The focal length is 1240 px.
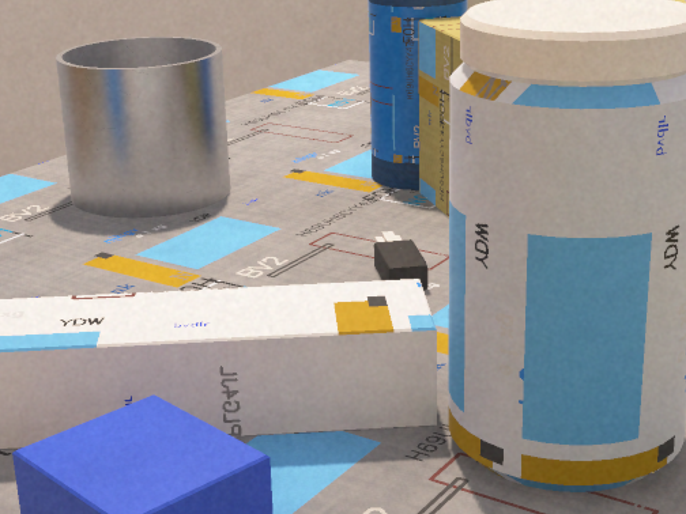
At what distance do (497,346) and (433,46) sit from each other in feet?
0.934

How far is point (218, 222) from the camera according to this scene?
2.103 feet

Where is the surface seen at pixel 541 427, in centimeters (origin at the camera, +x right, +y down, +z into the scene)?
(6.0, 5.2, 37.6)

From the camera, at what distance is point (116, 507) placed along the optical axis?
12.86 inches

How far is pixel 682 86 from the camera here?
1.144 ft

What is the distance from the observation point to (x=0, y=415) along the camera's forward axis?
0.417 m

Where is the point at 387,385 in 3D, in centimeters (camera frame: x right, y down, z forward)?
(1.5, 4.4, 42.3)

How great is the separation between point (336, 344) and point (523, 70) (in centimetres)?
12.0

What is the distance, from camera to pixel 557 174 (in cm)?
34.7

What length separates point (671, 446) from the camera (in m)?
0.390

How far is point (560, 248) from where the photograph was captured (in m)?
0.354

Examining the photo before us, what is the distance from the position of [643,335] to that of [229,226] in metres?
0.308

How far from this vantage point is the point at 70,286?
563 millimetres

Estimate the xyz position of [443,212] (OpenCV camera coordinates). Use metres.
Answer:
(0.052, -0.023, 0.645)

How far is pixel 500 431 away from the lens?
0.384 meters
